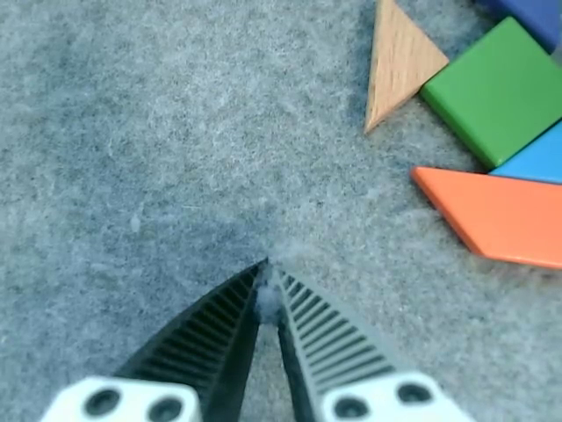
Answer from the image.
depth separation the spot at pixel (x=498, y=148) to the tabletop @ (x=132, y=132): 2.2 cm
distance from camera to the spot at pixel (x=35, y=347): 14.1 cm
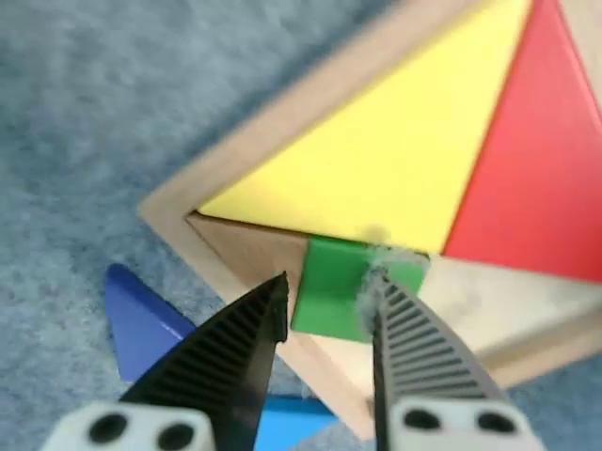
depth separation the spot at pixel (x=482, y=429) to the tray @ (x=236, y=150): 3.5 cm
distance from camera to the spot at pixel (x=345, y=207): 11.1 cm
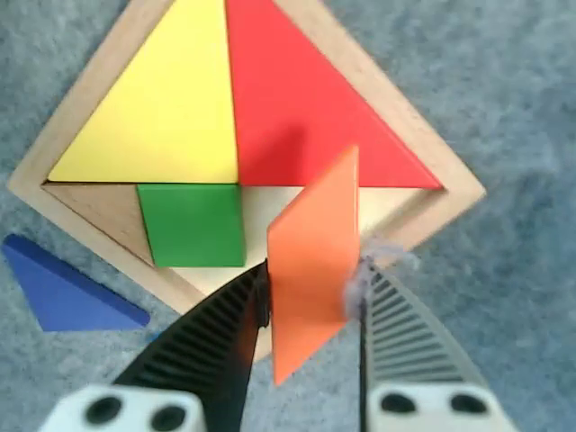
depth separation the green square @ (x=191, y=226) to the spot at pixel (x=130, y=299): 3.1 cm
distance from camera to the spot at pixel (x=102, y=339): 19.3 cm
